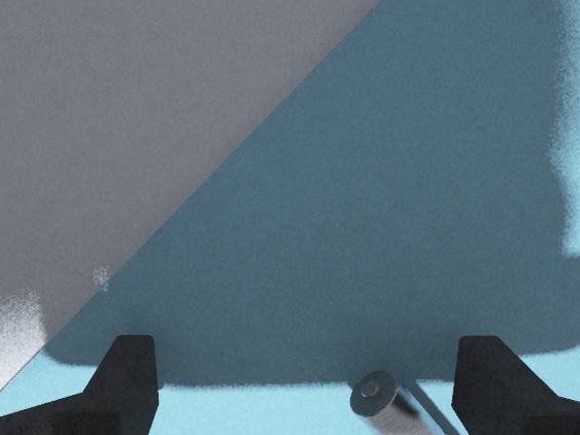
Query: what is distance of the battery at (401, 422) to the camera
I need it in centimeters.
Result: 11 cm
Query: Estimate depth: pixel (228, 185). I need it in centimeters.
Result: 10 cm
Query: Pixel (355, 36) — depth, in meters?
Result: 0.10 m
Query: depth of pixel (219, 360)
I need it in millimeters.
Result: 113 mm
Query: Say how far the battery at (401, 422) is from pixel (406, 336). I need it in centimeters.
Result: 2 cm
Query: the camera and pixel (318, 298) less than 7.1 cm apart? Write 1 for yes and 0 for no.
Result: 0
